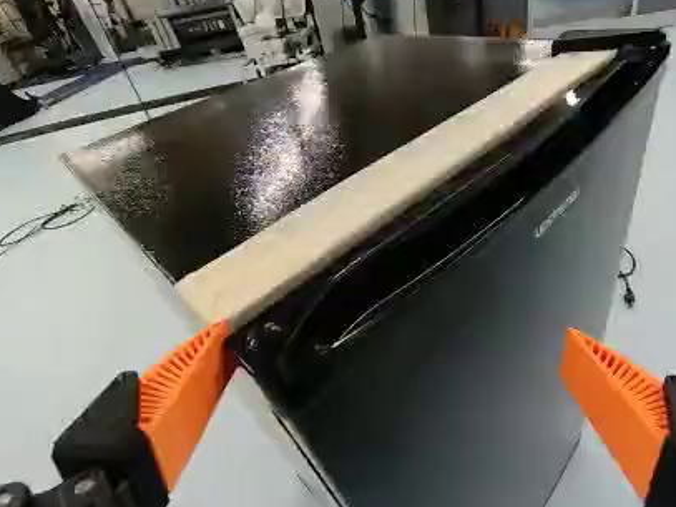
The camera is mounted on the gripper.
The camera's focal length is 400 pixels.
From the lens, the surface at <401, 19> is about 10 feet away.
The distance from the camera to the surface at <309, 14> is 10 feet.
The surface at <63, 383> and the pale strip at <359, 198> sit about 5 feet from each other.
